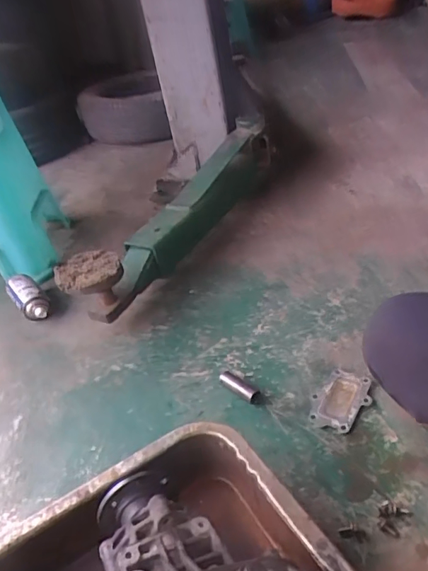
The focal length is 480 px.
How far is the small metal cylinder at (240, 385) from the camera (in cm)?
84.7
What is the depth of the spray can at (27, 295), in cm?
108.9
